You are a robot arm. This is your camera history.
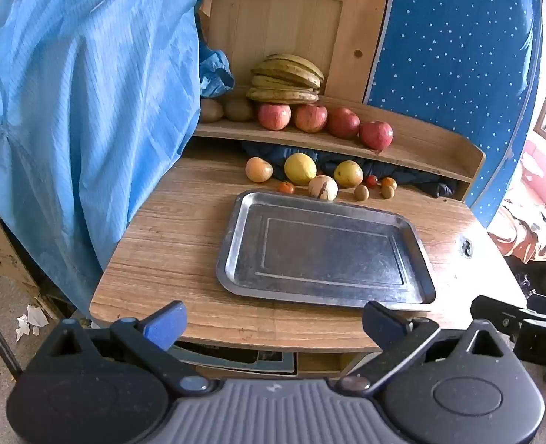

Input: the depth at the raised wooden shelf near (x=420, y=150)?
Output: That's 22.6 inches.
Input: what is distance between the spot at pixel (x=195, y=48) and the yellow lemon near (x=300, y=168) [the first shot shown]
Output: I get 12.3 inches.
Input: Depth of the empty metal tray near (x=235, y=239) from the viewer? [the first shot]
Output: About 14.4 inches from the camera.
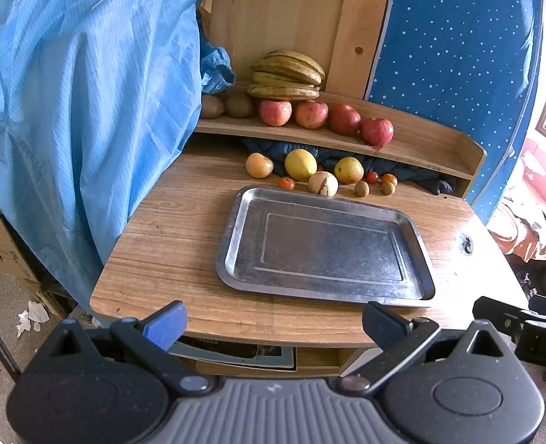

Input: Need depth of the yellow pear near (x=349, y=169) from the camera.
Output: The yellow pear near (x=349, y=169) sits about 19.1 inches away.
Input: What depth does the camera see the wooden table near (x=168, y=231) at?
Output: The camera is 14.2 inches from the wooden table near (x=168, y=231).
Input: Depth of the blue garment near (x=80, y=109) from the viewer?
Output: Looks like 10.6 inches.
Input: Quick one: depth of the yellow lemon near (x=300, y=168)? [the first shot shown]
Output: Looks like 18.6 inches.
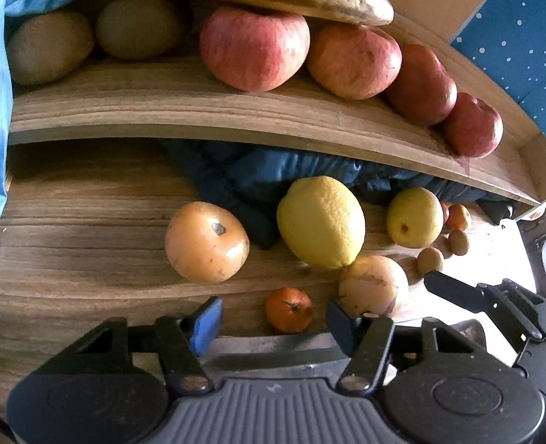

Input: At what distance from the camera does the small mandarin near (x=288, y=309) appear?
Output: Depth: 6.0 inches.
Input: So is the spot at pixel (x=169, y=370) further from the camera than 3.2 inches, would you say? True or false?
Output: false
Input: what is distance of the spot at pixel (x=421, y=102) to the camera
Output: Maybe 7.0 inches.
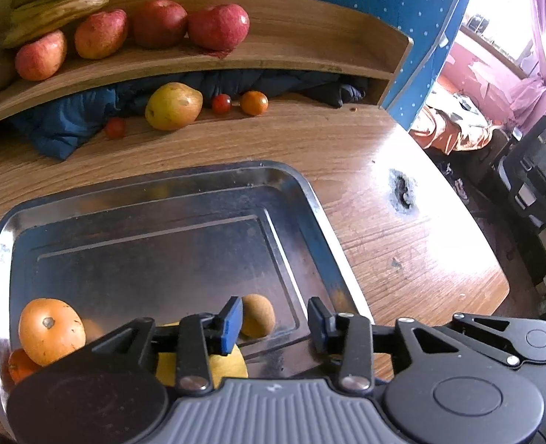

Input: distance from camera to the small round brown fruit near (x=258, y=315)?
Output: Close to 6.7 inches.
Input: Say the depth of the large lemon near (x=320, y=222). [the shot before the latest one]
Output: Roughly 6.2 inches from the viewpoint.
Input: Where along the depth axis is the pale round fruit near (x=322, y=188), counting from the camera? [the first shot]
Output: 17.5 inches or so.
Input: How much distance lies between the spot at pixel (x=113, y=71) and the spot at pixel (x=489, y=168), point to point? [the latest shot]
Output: roughly 86.0 inches
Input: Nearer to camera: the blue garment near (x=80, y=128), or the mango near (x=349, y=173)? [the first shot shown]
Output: The blue garment is closer to the camera.
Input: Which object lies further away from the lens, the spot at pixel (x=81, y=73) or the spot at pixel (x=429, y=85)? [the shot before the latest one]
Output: The spot at pixel (x=429, y=85).
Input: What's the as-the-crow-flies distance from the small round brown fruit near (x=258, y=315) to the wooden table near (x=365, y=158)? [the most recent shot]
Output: I get 9.4 inches.
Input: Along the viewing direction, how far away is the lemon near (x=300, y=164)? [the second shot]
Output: Somewhere near 18.6 inches.
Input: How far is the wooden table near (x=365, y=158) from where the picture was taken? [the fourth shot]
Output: Its depth is about 12.6 inches.
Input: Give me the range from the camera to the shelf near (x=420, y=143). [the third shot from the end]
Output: Somewhere near 23.1 inches.
